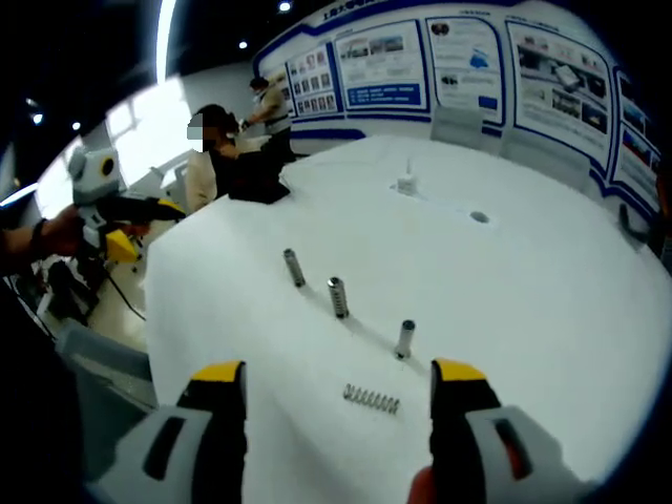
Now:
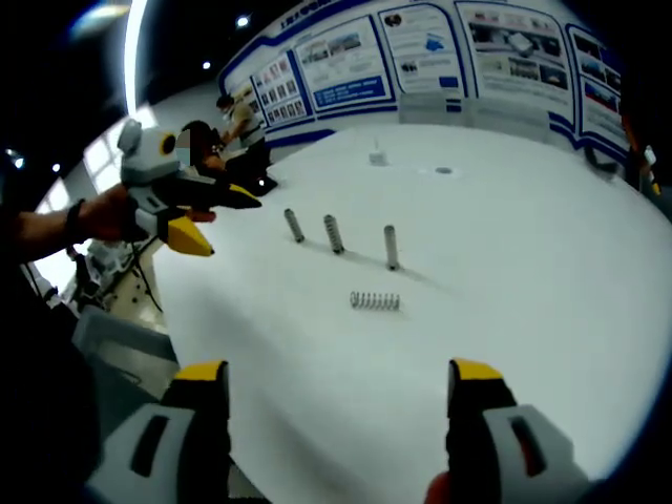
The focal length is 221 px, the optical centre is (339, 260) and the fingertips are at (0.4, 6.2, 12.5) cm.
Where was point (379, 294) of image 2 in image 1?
[377, 394]
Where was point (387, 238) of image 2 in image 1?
[404, 331]
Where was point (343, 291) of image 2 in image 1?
[339, 375]
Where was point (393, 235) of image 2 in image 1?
[411, 330]
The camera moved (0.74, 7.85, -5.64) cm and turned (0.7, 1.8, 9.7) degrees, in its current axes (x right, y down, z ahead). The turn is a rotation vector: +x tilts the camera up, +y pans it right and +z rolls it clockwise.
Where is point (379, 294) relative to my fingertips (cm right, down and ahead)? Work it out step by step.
Same point in image 1: (377, 394)
Lens distortion: too large to triangulate
Estimated depth ≈ 22.7 cm
Right of the camera = (x - centre x) × depth / focal length = (379 - 339) × 22.7 / 221 = 4.1 cm
Down from the camera = (y - centre y) × depth / focal length = (294 - 260) × 22.7 / 221 = 3.5 cm
Offset = (right, down, depth) - fingertips = (4.1, 3.5, 22.7) - (0.4, 6.2, 12.5) = (3.7, -2.7, 10.2) cm
Between the fingers? no
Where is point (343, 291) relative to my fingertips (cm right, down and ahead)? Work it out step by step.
Same point in image 1: (339, 375)
Lens distortion: too large to triangulate
Estimated depth ≈ 25.4 cm
Right of the camera = (x - centre x) × depth / focal length = (343 - 339) × 25.4 / 221 = 0.5 cm
Down from the camera = (y - centre y) × depth / focal length = (291 - 260) × 25.4 / 221 = 3.6 cm
Offset = (right, down, depth) - fingertips = (0.5, 3.6, 25.4) - (0.4, 6.2, 12.5) = (0.1, -2.6, 12.9) cm
Between the fingers? no
